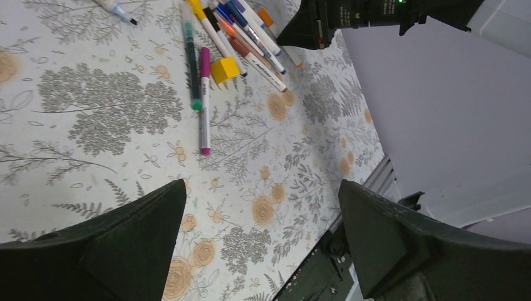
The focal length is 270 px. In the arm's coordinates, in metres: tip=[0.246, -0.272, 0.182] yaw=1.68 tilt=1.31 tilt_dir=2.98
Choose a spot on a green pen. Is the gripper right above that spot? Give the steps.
Green pen: pixel (186, 12)
Where the gripper would land: (141, 210)
Gap right in the image: about 0.017 m
Gap up in the image: about 0.257 m
Image right, in the arm's axes = (cos(yaw), sin(yaw)) = (cos(1.68), sin(1.68)) = (-0.109, 0.994)
Image up, in the arm's axes = (-sin(yaw), cos(yaw)) = (-0.994, -0.109)
Move = gap right * image right + gap up * image up = 0.017 * (-0.109, 0.994) + 0.257 * (-0.994, -0.109) = (-0.257, -0.011) m
Goal = tip + move = (0.246, -0.272) + (-0.257, -0.011) = (-0.011, -0.283) m
Distance to move = sqrt((-0.257)^2 + (-0.011)^2) = 0.257 m
Lined up (within 0.02 m)? 0.257 >= 0.02, so no
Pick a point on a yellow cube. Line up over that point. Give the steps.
Yellow cube: pixel (223, 69)
Where the gripper would land: (141, 210)
Gap right in the image: about 0.066 m
Gap up in the image: about 0.183 m
Image right, in the arm's axes = (cos(yaw), sin(yaw)) = (cos(1.68), sin(1.68)) = (-0.109, 0.994)
Image up, in the arm's axes = (-sin(yaw), cos(yaw)) = (-0.994, -0.109)
Move = gap right * image right + gap up * image up = 0.066 * (-0.109, 0.994) + 0.183 * (-0.994, -0.109) = (-0.189, 0.046) m
Goal = tip + move = (0.246, -0.272) + (-0.189, 0.046) = (0.057, -0.226) m
Distance to move = sqrt((-0.189)^2 + 0.046^2) = 0.195 m
Lined up to begin with (within 0.02 m)? 0.195 >= 0.02, so no
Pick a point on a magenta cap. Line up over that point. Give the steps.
Magenta cap: pixel (205, 51)
Where the gripper would land: (141, 210)
Gap right in the image: about 0.045 m
Gap up in the image: about 0.205 m
Image right, in the arm's axes = (cos(yaw), sin(yaw)) = (cos(1.68), sin(1.68)) = (-0.109, 0.994)
Image up, in the arm's axes = (-sin(yaw), cos(yaw)) = (-0.994, -0.109)
Move = gap right * image right + gap up * image up = 0.045 * (-0.109, 0.994) + 0.205 * (-0.994, -0.109) = (-0.209, 0.022) m
Goal = tip + move = (0.246, -0.272) + (-0.209, 0.022) = (0.037, -0.250) m
Distance to move = sqrt((-0.209)^2 + 0.022^2) = 0.210 m
Lined up to begin with (within 0.02 m)? 0.210 >= 0.02, so no
